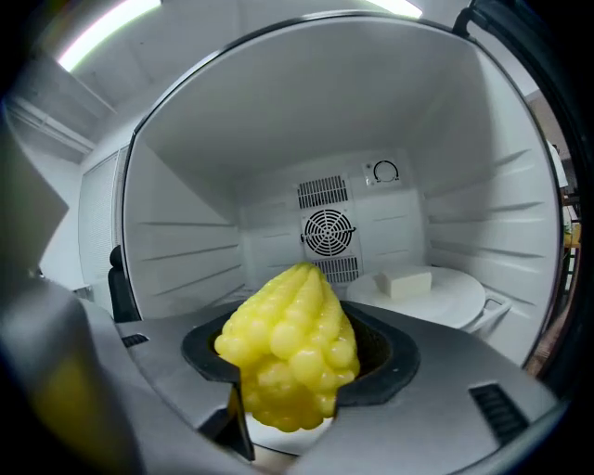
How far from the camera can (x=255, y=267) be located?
27.6 centimetres

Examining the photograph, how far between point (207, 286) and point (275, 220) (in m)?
0.161

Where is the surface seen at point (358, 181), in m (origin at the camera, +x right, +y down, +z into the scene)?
(0.106, -0.092, 0.224)

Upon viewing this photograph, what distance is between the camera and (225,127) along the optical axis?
0.427 ft

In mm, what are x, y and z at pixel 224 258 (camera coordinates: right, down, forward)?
(-127, 42, 223)

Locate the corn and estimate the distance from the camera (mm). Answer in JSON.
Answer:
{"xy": [290, 358], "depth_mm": 46}

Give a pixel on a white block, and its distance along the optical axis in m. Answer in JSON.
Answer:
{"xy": [404, 281], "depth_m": 0.124}

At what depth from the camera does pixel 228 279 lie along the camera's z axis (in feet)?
0.732

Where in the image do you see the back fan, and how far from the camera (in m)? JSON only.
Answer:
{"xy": [327, 231], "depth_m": 0.230}

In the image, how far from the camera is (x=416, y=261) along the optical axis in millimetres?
199

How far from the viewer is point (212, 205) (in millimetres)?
212

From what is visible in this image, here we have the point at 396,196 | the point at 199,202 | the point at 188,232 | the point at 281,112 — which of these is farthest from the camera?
the point at 396,196

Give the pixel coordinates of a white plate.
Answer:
[446,302]

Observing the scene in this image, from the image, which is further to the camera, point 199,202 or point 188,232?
point 199,202

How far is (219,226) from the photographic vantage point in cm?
22.3

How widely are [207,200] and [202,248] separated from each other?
0.078m

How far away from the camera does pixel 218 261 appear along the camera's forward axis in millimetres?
210

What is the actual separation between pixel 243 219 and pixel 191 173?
5.16 inches

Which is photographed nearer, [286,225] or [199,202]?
[199,202]

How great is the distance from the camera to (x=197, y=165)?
17.1 centimetres

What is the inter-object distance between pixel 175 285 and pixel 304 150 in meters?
0.264
